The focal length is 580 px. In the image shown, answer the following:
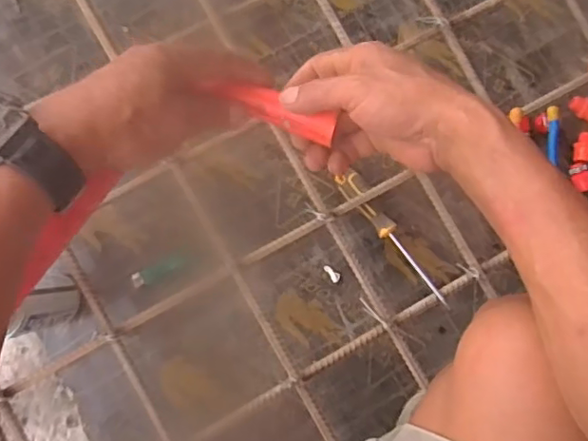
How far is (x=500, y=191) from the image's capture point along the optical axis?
0.335 m

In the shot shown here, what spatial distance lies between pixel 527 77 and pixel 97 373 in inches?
27.99

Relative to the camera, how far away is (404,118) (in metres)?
0.362

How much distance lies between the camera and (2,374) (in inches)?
29.77

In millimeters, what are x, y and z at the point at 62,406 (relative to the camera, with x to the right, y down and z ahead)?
(-288, 234, 772)

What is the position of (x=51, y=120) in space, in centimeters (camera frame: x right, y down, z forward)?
(-13.1, -5.6, 33.2)

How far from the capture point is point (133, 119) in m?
0.352

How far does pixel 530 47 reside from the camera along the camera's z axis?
0.787 m

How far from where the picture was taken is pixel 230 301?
779mm

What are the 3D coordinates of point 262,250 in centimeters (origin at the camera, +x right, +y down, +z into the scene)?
(-3.5, 3.6, 72.5)

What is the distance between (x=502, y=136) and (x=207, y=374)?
56.1cm

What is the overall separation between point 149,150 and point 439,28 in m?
0.501

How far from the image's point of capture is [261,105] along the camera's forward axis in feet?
1.367

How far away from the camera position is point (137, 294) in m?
0.780

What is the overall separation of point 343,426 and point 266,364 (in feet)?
0.428

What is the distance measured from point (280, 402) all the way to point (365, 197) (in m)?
0.294

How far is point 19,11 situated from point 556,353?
0.796 metres

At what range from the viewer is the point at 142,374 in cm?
76.1
